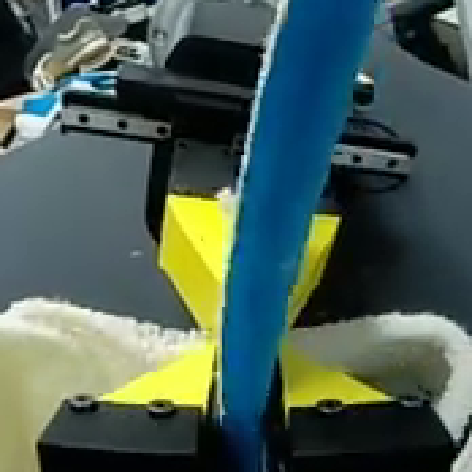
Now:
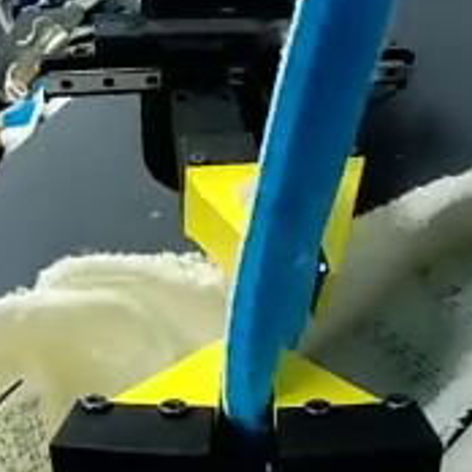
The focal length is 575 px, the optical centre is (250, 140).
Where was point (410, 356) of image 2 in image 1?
hidden
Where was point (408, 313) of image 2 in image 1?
hidden
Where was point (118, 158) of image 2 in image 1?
[113, 186]
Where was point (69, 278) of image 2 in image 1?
[32, 316]
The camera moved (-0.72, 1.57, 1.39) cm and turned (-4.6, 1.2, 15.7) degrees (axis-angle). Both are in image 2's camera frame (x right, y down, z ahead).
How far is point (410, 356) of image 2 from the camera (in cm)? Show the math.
Match in image 1: hidden, so can't triangulate
Estimated depth ≈ 17.2 cm
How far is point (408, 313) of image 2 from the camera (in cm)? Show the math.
Match in image 1: hidden, so can't triangulate
Estimated depth ≈ 18.4 cm
